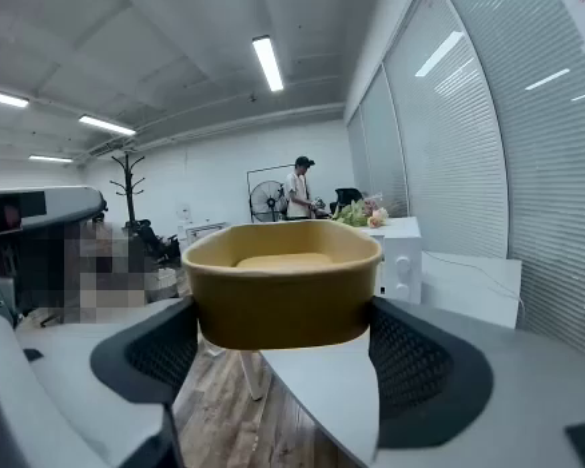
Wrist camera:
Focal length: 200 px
Q: Do you have the container in sight? (Y/N)
A: Y
